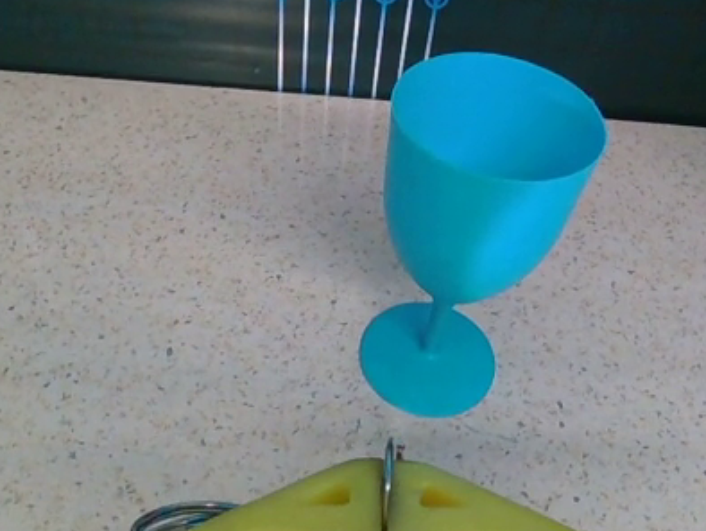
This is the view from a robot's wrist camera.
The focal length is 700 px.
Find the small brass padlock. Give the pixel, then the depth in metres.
This image doesn't seem to have a small brass padlock in it.

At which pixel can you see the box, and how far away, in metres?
I don't see the box anywhere in the frame.

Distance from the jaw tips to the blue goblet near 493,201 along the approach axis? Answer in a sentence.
The along-axis distance from the fingertips to the blue goblet near 493,201 works out to 0.158 meters.

